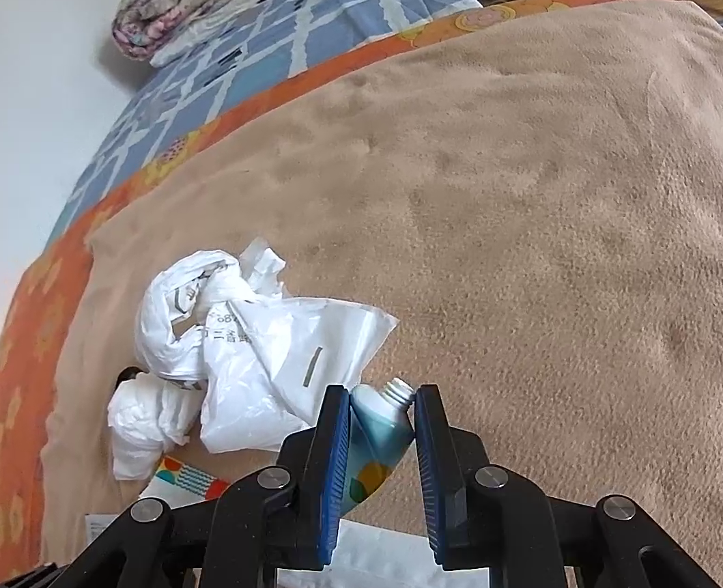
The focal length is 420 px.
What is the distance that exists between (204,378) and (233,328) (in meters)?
0.03

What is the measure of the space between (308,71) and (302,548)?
454 mm

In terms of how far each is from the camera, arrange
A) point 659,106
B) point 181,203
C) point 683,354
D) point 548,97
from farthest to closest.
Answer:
point 181,203, point 548,97, point 659,106, point 683,354

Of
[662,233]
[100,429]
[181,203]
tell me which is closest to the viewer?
[662,233]

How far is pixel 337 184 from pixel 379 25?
1.062 feet

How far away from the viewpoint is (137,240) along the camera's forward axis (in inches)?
14.16

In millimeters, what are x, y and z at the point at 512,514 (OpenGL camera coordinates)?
(26, -39, -64)

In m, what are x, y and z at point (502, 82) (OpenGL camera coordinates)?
(0.092, 0.140, -0.242)

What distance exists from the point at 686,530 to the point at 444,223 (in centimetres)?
17.9

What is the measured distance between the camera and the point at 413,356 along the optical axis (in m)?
0.18

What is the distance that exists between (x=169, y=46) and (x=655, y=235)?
1272mm

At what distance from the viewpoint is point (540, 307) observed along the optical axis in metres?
0.17

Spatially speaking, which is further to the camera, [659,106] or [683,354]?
[659,106]

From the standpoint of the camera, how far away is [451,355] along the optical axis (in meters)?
0.17

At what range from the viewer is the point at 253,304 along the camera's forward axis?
0.633 feet

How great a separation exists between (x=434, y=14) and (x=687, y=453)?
0.48m

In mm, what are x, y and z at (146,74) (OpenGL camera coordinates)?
(-755, 754, -1173)

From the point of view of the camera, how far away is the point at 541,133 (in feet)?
0.68

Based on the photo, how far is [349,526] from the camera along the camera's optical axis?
14.7cm

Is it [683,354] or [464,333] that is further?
[464,333]

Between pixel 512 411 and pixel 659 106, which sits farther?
pixel 659 106

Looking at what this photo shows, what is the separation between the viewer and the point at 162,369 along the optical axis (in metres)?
0.17

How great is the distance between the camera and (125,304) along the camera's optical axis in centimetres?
31.6
